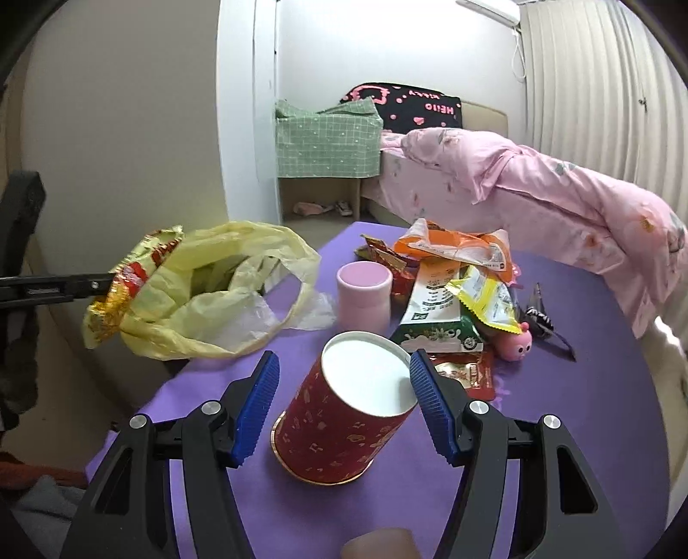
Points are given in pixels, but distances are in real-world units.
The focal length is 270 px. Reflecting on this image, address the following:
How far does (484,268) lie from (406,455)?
0.628 ft

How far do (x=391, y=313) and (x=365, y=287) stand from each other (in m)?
0.080

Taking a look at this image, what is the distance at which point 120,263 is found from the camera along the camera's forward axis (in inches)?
7.15

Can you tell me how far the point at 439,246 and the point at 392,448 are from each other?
214 millimetres

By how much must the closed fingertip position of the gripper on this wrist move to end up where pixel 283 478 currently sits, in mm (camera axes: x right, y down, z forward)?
(-42, 92, 15)

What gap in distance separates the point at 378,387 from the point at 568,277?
1.452 feet

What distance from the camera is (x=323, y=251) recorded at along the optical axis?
1.397 feet

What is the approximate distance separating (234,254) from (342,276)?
0.214 m

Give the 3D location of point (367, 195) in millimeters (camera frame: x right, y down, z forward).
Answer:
(170, -697, 1875)

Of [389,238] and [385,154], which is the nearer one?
[389,238]

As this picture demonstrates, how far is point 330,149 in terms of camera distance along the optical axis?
62.79 inches

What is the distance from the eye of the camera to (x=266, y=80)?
823 millimetres

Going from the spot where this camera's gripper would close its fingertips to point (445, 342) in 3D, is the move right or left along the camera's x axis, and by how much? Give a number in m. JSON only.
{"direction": "right", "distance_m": 0.083}

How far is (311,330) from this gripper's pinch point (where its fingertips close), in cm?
14.8

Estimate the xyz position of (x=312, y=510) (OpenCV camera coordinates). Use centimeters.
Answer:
(-2.0, 14.1, 12.6)

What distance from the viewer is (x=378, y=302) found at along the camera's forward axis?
0.749 feet

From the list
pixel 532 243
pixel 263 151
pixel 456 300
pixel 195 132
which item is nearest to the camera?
pixel 456 300

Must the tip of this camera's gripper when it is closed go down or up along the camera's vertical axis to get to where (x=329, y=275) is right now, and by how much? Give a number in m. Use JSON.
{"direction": "up", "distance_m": 0.056}

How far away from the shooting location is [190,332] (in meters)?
0.243

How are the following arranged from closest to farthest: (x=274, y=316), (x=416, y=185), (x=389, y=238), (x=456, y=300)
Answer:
(x=456, y=300), (x=274, y=316), (x=389, y=238), (x=416, y=185)

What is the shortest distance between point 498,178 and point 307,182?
1.643 m

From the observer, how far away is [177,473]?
0.132 meters

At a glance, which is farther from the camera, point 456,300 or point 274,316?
point 274,316

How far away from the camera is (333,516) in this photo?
122mm

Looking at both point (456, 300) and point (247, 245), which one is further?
point (247, 245)

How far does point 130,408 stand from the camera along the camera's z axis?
1.961 feet

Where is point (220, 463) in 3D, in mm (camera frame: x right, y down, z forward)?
(-33, 47, 55)
